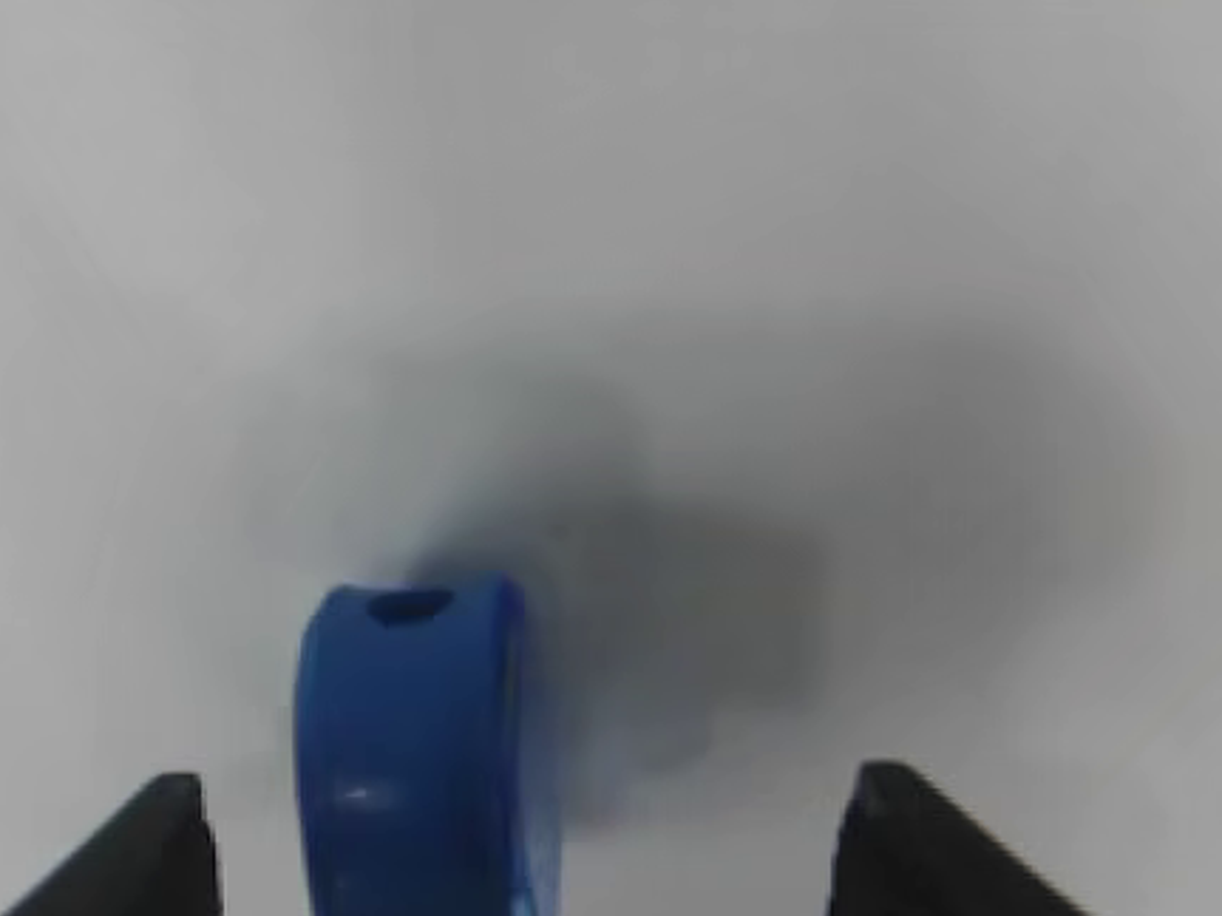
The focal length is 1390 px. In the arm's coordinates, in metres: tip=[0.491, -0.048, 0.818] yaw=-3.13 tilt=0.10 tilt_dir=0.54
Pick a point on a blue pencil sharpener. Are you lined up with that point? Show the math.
Blue pencil sharpener: pixel (421, 815)
Where the gripper would land: (516, 808)
Error right in the picture ≈ -0.008 m
Error up in the picture ≈ 0.002 m
Picture right, in the arm's axes = (cos(yaw), sin(yaw)) = (cos(-3.13), sin(-3.13)) = (-1.000, -0.012)
Picture up, in the arm's axes = (-sin(yaw), cos(yaw)) = (0.012, -1.000)
Move = error right × picture right + error up × picture up = -0.008 × (-1.000, -0.012) + 0.002 × (0.012, -1.000) = (0.008, -0.002) m
New position = tip + move = (0.491, -0.048) + (0.008, -0.002) = (0.499, -0.050) m
Length of the move = √(0.008² + (-0.002)²) = 0.008 m
Lined up (within 0.02 m)? 0.008 < 0.02, so yes
